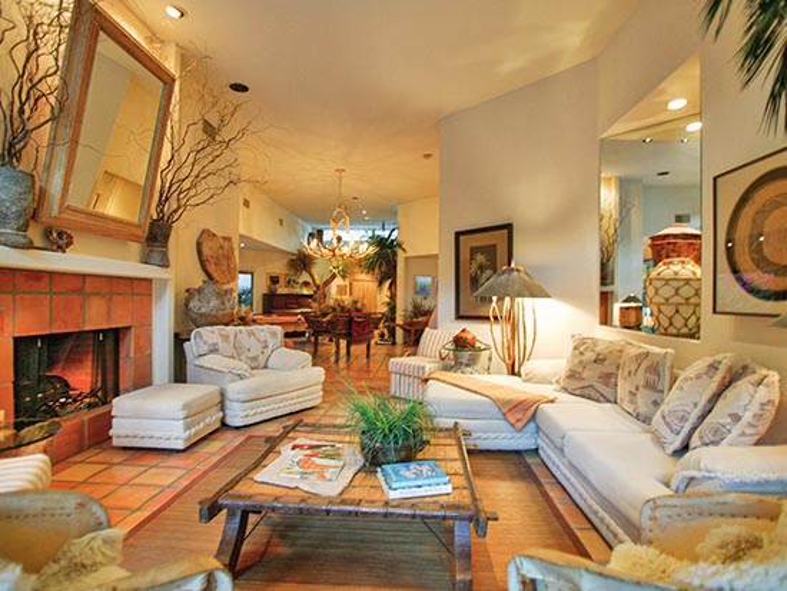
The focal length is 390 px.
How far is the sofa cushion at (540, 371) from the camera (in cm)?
345.5
